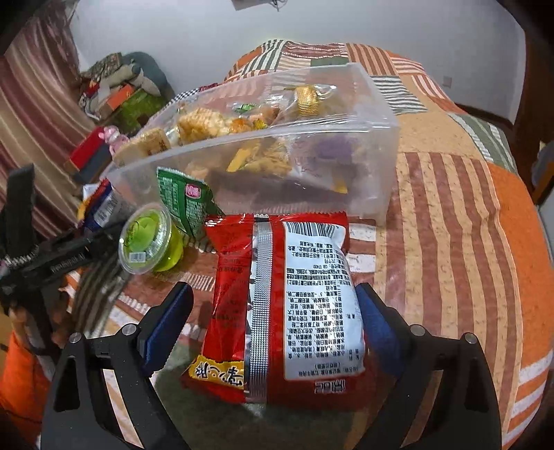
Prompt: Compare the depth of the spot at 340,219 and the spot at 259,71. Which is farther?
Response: spot at 259,71

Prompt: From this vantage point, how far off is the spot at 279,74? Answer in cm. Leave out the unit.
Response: 18.9

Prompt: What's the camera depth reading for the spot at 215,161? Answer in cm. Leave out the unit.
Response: 12.4

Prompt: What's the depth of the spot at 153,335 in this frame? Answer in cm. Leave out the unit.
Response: 6.5

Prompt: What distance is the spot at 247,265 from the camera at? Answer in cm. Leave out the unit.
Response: 10.5

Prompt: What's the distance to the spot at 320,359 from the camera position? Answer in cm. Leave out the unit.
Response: 7.4

